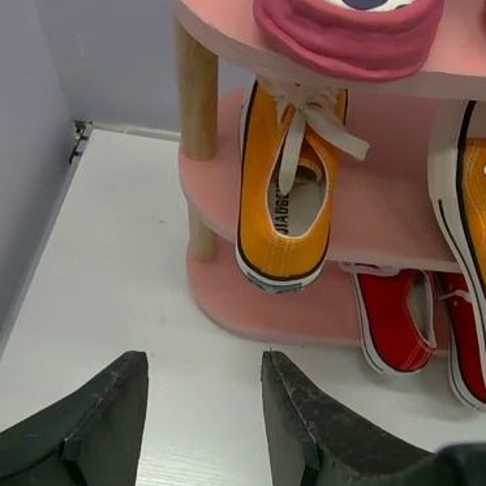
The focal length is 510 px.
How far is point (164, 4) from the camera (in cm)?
54.5
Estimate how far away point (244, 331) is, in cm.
55.1
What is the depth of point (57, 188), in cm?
69.9
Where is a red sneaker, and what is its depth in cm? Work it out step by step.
Location: (395, 299)
Endpoints: (361, 320), (433, 317)
Size in pixels = sqrt((433 - 361)**2 + (320 - 317)**2) = 72 px
True size ~ 6.9 cm
Distance = focal length * true size / size in pixels = 510 * 6.9 / 72 = 48.9 cm
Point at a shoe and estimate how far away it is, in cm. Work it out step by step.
Location: (355, 31)
Endpoints: (262, 31), (435, 31)
Size in pixels = 435 - 262 = 173 px
True size ~ 7.5 cm
Distance = focal length * true size / size in pixels = 510 * 7.5 / 173 = 22.1 cm
